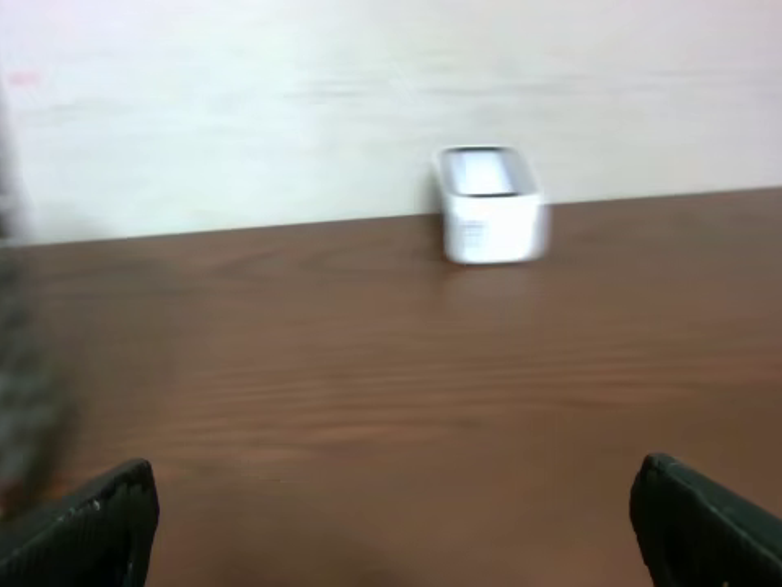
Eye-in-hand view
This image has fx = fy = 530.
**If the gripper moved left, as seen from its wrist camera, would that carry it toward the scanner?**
no

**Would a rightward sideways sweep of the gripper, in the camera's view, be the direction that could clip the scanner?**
yes

